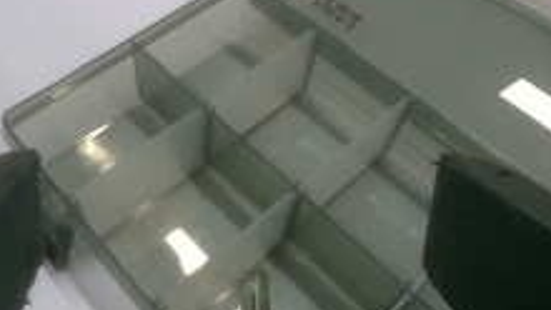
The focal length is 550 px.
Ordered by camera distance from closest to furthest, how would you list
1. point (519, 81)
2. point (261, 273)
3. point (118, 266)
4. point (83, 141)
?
point (118, 266)
point (261, 273)
point (83, 141)
point (519, 81)

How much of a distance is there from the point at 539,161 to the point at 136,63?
0.602 ft

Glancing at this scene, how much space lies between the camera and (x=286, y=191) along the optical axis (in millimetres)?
201

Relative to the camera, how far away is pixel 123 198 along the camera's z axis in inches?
8.07

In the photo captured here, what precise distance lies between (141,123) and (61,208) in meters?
0.07

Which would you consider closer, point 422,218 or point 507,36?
point 422,218

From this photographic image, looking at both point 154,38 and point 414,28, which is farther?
point 414,28

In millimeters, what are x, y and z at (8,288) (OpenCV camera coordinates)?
(-39, 20, 75)

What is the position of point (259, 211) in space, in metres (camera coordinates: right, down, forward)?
(-0.008, 0.023, 0.228)

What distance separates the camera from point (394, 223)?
0.24 m

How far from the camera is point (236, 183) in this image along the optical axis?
22.9 centimetres

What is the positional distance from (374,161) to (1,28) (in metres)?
0.20

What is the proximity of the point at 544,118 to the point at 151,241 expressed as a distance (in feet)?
0.63

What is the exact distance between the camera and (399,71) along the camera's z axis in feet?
0.92

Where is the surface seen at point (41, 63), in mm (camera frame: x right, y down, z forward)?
(-119, -47, 261)

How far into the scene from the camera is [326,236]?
198mm

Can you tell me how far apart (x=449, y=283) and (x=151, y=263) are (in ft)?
0.45

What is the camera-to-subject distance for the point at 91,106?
0.742ft

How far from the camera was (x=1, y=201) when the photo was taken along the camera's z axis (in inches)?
2.88

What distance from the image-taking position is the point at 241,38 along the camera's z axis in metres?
0.28

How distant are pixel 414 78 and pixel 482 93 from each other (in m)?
0.03

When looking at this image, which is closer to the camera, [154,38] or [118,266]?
[118,266]

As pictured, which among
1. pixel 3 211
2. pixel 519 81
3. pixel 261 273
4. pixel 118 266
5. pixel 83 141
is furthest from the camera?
pixel 519 81
